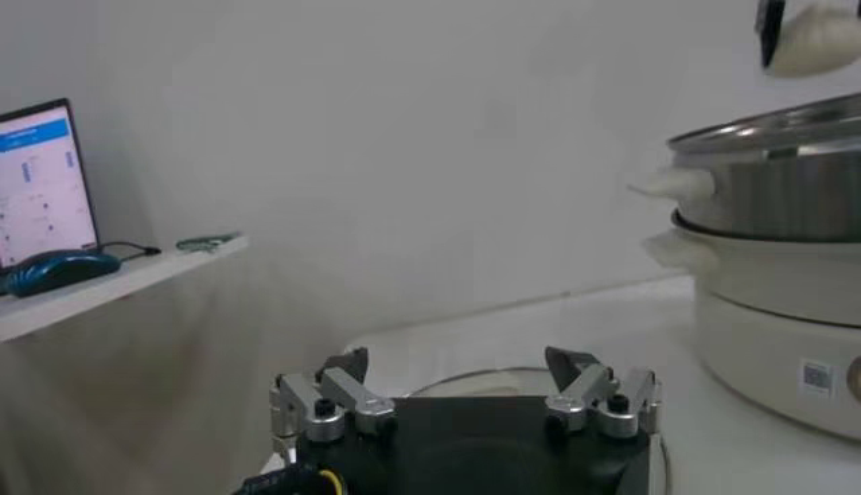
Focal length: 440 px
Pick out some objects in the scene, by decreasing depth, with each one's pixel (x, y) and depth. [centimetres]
blue computer mouse: [47, 271], 45.5 cm
white electric steamer pot: [767, 217], 30.3 cm

